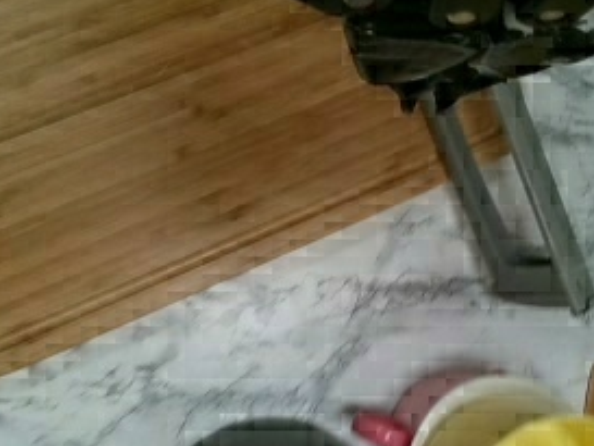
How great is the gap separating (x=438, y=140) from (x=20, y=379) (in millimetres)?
312

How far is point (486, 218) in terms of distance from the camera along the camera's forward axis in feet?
1.42

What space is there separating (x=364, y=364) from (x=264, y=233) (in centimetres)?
11.2

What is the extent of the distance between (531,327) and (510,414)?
5.42 inches

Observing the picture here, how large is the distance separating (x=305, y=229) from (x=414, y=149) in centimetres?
9.3

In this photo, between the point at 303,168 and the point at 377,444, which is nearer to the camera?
the point at 377,444

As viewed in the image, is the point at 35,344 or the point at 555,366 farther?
the point at 555,366

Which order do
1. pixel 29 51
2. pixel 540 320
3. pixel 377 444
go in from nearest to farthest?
pixel 377 444 < pixel 29 51 < pixel 540 320

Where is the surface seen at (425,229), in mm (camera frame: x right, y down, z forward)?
(90, 5, 469)

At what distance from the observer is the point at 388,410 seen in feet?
1.48

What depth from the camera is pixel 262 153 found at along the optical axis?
1.456ft

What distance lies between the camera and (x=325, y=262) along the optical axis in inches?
18.10

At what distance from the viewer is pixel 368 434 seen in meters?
0.41

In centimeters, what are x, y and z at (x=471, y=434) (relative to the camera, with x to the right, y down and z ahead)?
(8.9, 10.8, 34.3)

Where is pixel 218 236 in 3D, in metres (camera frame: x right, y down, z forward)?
(-0.051, 0.008, 0.437)

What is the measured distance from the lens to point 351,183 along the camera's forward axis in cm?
44.8

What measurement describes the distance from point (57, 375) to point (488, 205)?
11.76 inches

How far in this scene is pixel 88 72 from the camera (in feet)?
1.43

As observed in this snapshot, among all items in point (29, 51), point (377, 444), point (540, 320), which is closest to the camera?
point (377, 444)

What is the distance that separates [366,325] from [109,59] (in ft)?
0.80

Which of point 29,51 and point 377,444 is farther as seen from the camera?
point 29,51

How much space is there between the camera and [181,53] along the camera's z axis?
0.44 m

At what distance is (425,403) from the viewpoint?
404mm
